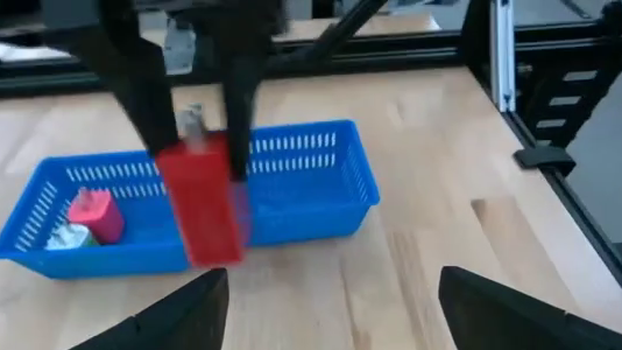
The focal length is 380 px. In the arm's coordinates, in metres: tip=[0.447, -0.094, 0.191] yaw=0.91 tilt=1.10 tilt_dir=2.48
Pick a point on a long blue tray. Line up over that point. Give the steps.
Long blue tray: at (290, 212)
Where the gripper would land: below the image
Error right in the image ~ -0.018 m
Error up in the image ~ 0.146 m
Image right, in the arm's axes = (cos(yaw), sin(yaw)) = (cos(0.91), sin(0.91)) = (0.614, 0.790)
Image up, in the arm's axes = (-sin(yaw), cos(yaw)) = (-0.790, 0.614)
Move = error right * image right + error up * image up = -0.018 * (0.614, 0.790) + 0.146 * (-0.790, 0.614) = (-0.126, 0.075) m
Target = tip + move = (0.447, -0.094) + (-0.126, 0.075) = (0.321, -0.019) m
Distance to move = sqrt((-0.126)**2 + 0.075**2) = 0.147 m
Lined up to begin with (within 0.02 m)? 0.147 >= 0.02, so no
